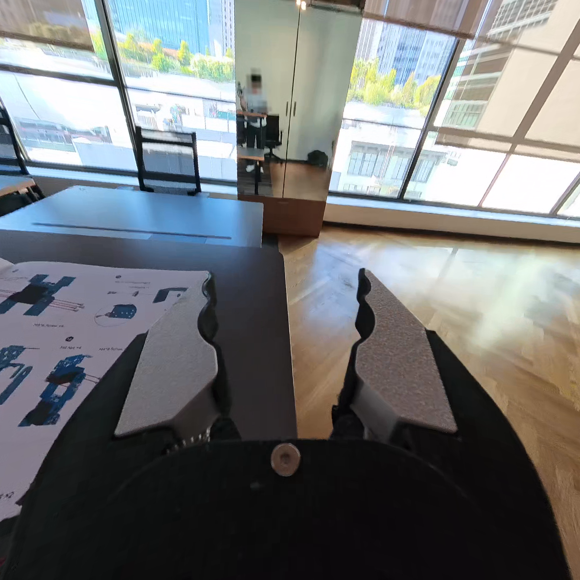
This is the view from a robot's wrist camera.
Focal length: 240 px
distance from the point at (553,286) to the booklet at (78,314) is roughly 3.89 meters
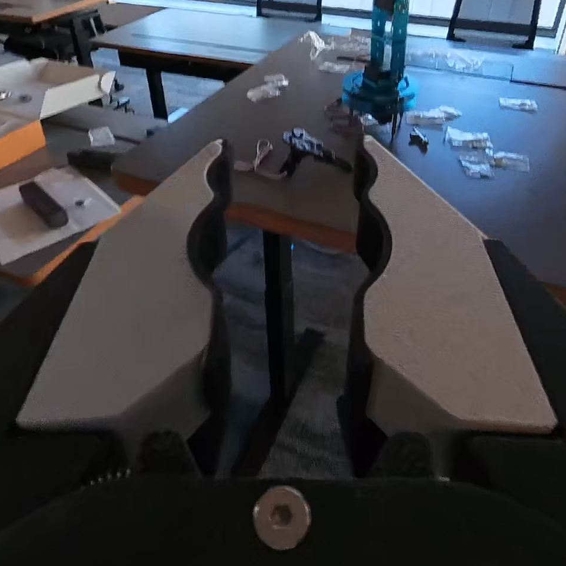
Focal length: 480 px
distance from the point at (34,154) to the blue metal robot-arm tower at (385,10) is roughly 1.19 meters
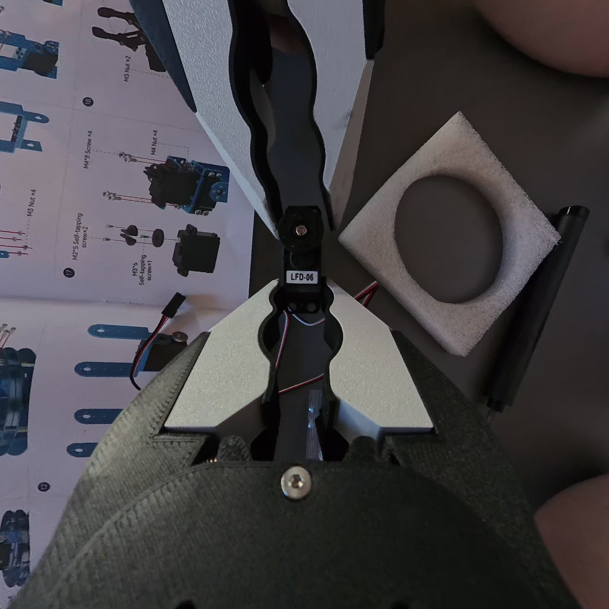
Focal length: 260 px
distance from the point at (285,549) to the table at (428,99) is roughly 0.25 meters
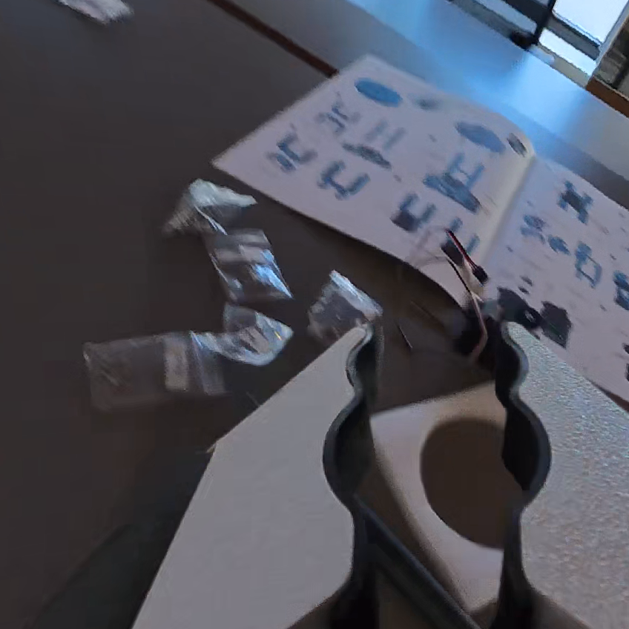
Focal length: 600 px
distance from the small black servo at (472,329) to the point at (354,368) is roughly 0.31 meters
